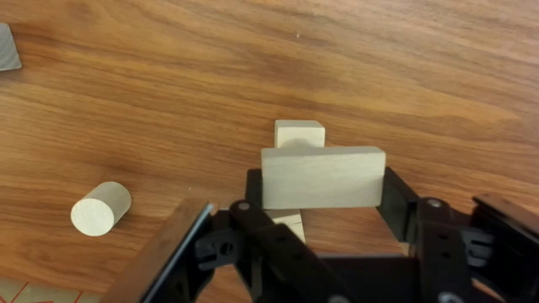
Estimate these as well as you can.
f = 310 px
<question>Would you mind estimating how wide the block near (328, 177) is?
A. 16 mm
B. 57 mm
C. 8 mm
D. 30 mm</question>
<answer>D. 30 mm</answer>
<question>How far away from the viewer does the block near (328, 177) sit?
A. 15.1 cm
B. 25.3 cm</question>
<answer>A. 15.1 cm</answer>
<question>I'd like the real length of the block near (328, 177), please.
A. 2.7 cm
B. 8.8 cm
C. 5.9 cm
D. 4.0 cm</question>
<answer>C. 5.9 cm</answer>
